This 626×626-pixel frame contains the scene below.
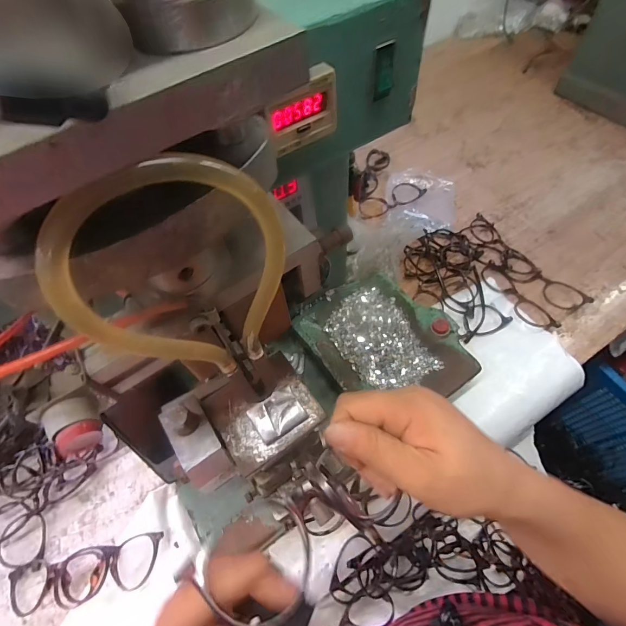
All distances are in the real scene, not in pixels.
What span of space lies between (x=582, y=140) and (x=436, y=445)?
1152 mm

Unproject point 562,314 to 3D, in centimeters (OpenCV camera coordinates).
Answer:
(41.7, 0.3, 59.5)

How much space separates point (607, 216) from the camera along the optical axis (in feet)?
2.630

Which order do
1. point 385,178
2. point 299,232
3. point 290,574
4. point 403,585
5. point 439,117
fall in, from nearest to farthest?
1. point 299,232
2. point 290,574
3. point 403,585
4. point 385,178
5. point 439,117

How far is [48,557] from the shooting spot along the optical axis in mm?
425

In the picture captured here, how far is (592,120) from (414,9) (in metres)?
1.234

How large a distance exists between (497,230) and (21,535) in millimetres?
878

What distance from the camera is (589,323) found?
0.590 m

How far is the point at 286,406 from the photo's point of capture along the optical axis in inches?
11.26

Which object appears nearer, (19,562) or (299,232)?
(299,232)

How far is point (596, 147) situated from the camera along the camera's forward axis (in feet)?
3.200

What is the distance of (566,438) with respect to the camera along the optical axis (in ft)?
3.842

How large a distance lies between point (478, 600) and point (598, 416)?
103.6cm

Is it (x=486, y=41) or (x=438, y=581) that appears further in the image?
(x=486, y=41)

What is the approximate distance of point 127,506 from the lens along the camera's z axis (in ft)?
1.471

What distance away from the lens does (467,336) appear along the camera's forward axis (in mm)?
540

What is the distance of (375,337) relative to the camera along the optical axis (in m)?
0.471

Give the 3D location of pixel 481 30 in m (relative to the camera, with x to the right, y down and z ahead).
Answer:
(0.572, -0.961, 1.207)

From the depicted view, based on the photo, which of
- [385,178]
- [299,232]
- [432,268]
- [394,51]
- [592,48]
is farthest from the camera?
[592,48]

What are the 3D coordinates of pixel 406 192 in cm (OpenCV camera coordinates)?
(19.4, -25.2, 74.2)

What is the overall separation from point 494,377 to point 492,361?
29mm

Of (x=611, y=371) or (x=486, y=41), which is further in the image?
(x=486, y=41)

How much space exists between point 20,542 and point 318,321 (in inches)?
17.76
